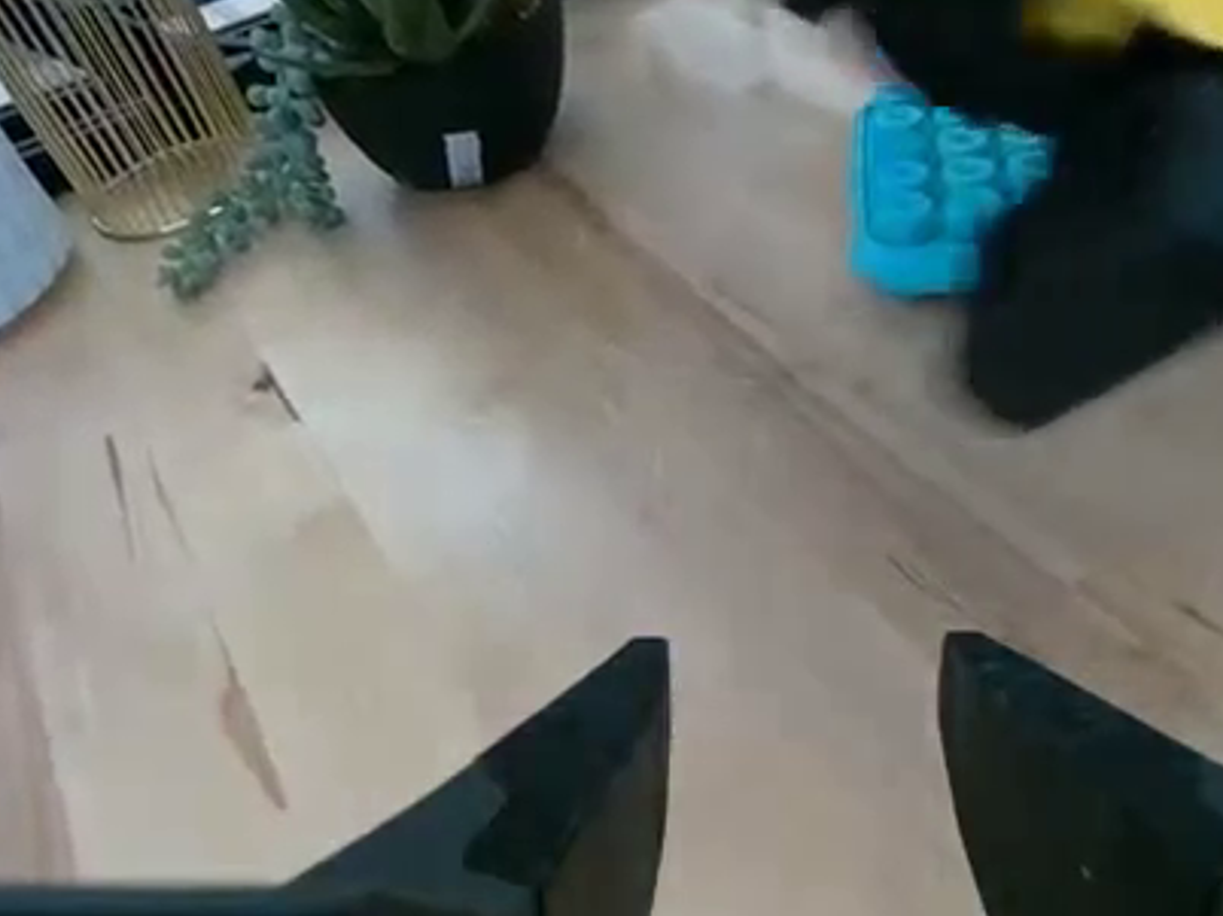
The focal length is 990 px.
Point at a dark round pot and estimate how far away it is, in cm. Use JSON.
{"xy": [448, 123], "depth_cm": 35.4}
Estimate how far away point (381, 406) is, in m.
0.302
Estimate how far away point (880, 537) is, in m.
0.241
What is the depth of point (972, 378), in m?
0.145
